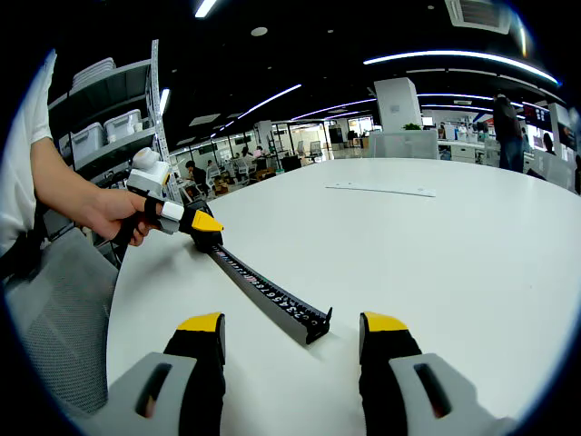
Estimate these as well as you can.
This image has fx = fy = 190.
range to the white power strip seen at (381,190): 42 cm
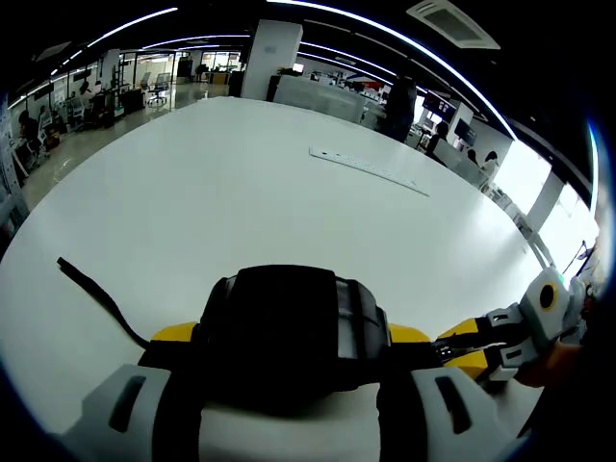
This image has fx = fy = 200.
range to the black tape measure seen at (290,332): 6 cm
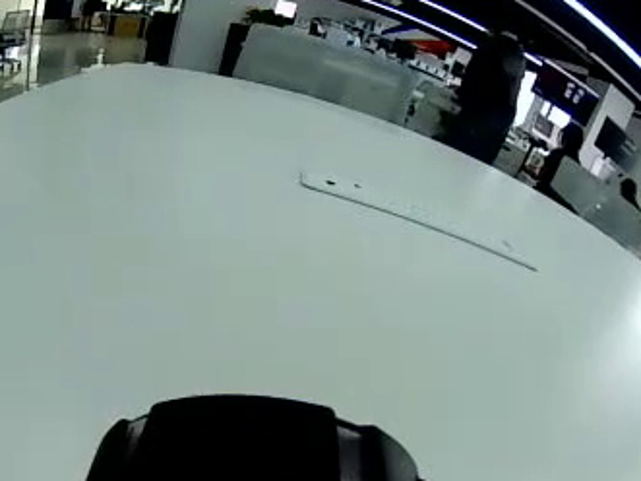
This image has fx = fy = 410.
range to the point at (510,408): 21 cm
